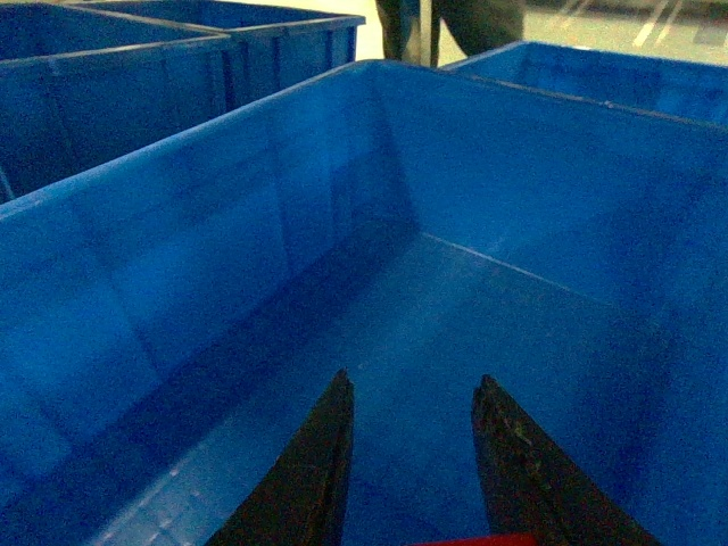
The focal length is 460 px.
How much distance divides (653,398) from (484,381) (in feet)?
0.92

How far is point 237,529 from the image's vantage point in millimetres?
63

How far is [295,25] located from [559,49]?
0.41m

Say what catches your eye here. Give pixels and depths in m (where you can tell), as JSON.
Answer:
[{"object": "bin floor", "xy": [478, 308], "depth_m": 0.392}, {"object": "block", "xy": [478, 544]}]

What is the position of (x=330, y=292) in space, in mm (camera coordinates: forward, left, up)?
(408, 36, -7)

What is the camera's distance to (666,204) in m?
0.33

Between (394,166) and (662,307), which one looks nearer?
(662,307)

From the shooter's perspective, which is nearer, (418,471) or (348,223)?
(418,471)

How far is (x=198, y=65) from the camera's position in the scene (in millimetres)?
578

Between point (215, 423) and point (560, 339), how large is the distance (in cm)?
26.8

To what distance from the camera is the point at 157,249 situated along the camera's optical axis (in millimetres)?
284

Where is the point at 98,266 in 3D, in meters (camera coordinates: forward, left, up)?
(0.255, 0.154, 0.011)

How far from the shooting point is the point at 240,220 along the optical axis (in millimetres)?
335

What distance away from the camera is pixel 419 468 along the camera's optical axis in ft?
0.94

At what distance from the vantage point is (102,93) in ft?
1.60

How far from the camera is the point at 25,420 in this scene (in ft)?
0.84

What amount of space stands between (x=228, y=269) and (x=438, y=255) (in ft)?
0.66
